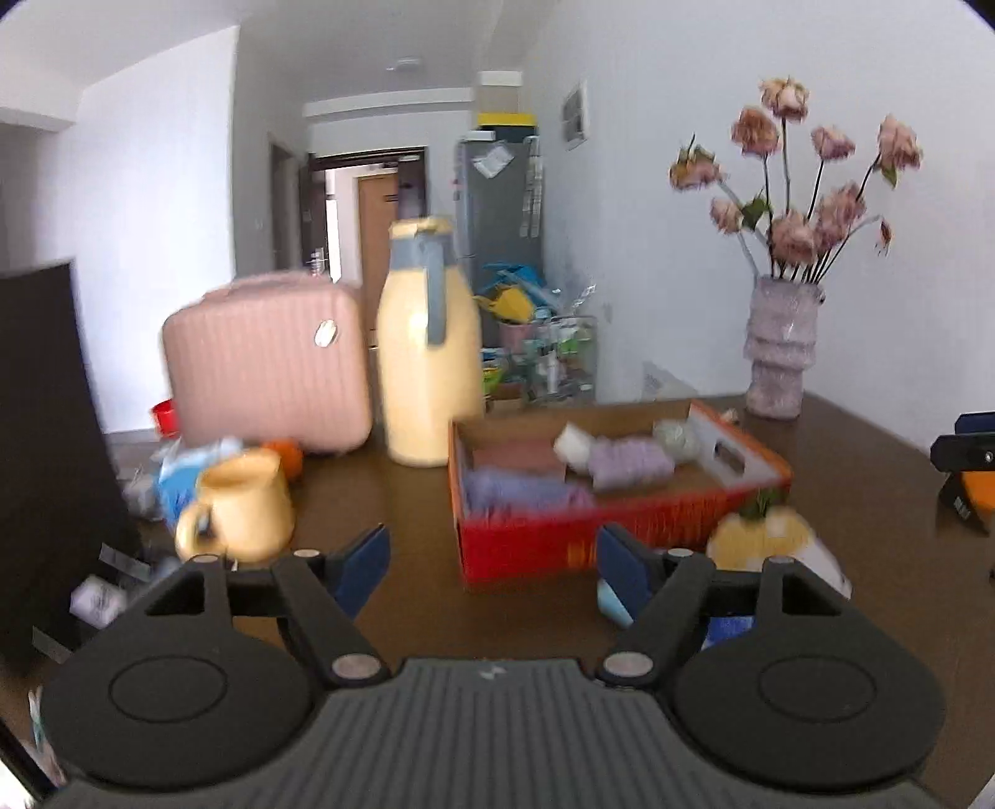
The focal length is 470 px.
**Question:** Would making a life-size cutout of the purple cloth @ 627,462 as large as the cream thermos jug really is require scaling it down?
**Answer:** No.

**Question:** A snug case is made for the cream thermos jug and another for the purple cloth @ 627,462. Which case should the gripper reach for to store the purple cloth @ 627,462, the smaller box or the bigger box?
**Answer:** The smaller box.

